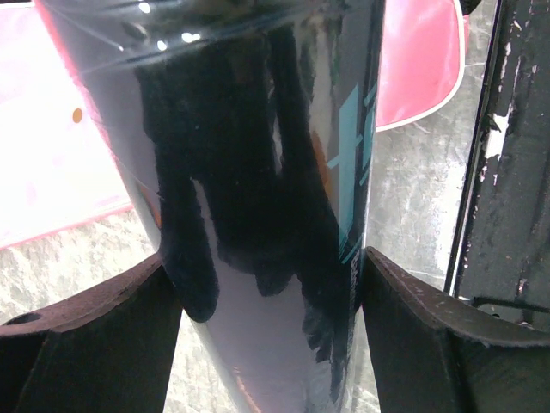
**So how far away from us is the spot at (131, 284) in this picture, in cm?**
~10.1 centimeters

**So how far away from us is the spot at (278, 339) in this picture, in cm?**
~11.9 centimeters

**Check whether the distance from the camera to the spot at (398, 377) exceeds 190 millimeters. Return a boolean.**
false

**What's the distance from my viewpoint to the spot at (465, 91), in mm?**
~250 millimeters

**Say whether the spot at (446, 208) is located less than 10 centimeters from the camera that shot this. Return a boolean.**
false

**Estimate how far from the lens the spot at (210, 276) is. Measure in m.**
~0.103 meters

